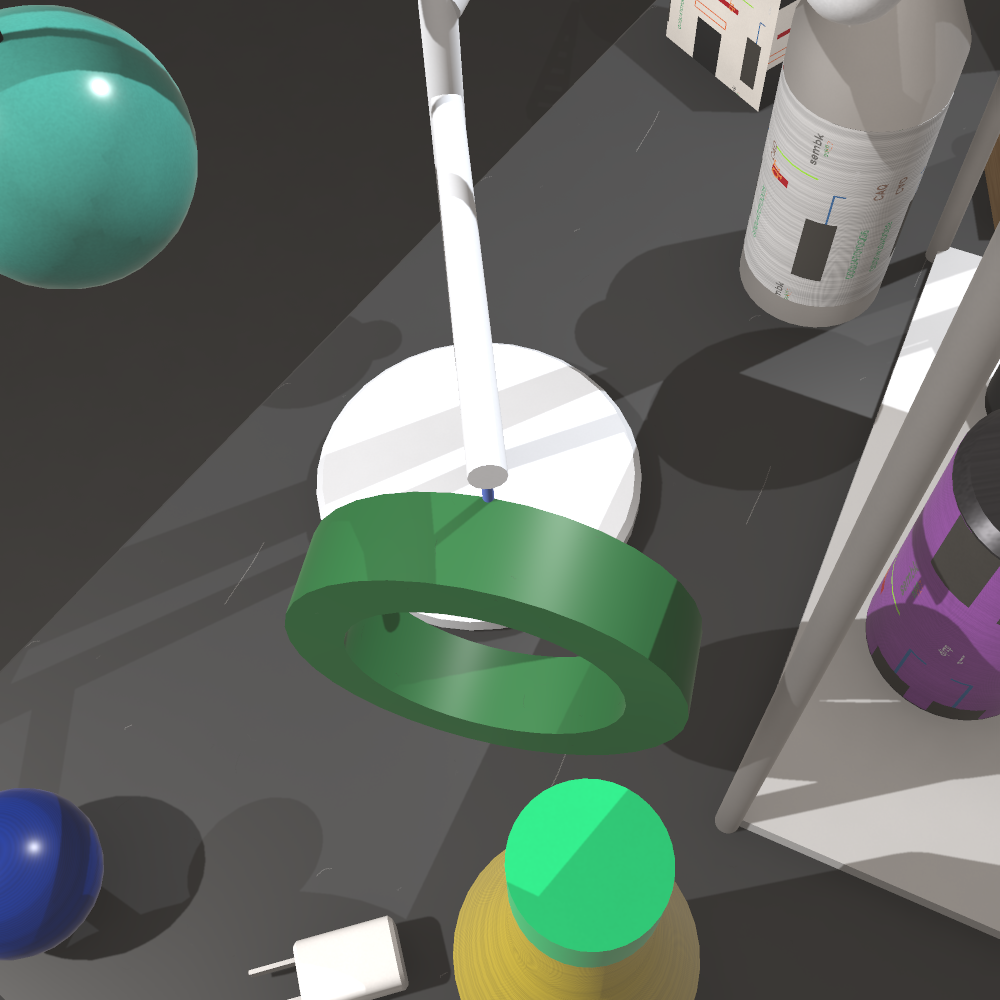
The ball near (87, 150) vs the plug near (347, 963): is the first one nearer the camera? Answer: Yep.
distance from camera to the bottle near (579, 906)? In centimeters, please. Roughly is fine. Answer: 21 centimetres.
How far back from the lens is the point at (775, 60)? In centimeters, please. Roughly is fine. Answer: 60 centimetres.
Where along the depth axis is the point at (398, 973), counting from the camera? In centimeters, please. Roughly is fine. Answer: 40 centimetres.
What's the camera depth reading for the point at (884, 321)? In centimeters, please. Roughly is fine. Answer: 56 centimetres.
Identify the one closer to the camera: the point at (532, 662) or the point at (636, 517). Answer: The point at (532, 662).
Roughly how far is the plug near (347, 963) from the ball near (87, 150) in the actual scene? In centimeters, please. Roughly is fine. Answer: 27 centimetres.
